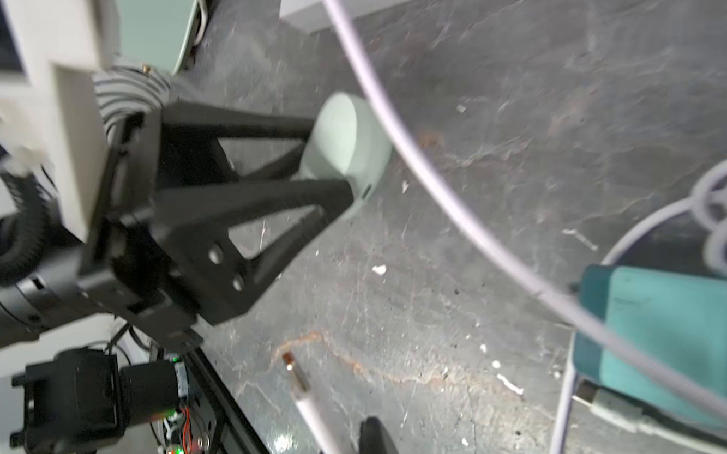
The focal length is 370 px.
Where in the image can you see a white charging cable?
(307, 406)

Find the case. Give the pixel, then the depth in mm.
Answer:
[342,141], 175 mm

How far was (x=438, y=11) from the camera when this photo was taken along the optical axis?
10.62 inches

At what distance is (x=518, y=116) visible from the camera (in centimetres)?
21.7

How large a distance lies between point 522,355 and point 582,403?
0.030 meters

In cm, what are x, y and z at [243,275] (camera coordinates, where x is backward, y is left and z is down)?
(-16.1, 5.4, 2.0)

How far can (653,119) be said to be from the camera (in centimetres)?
17.9

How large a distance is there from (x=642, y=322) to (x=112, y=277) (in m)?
0.194

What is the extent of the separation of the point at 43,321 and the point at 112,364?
0.183 meters

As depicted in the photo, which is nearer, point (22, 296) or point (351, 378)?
point (22, 296)

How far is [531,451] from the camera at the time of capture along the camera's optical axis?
173mm

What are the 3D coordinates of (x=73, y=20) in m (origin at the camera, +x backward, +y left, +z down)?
(-0.109, 0.088, -0.058)

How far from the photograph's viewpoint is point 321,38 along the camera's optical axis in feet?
1.111

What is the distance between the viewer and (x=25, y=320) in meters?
0.177

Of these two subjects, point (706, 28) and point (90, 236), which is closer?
point (90, 236)

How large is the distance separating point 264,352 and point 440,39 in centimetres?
26.3

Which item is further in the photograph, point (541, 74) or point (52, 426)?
point (52, 426)

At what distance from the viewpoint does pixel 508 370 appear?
0.187 m

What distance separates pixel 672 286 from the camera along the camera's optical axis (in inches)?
5.23
